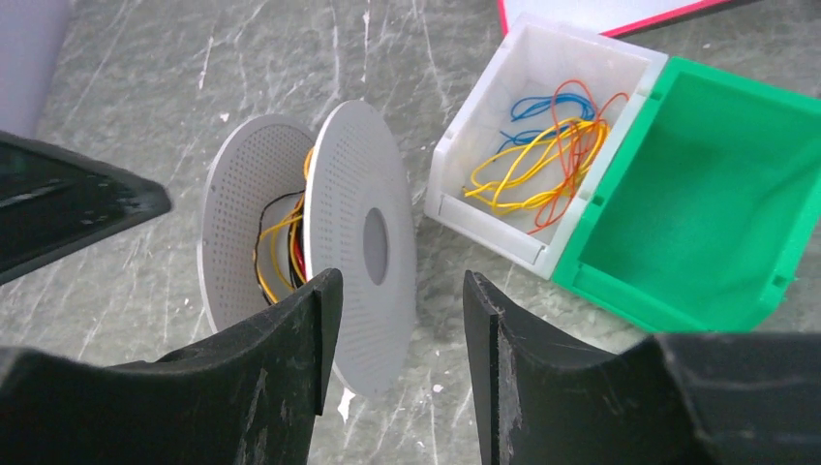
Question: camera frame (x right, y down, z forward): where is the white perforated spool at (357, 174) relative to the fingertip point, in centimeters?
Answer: (-3.1, -5.3, 10.9)

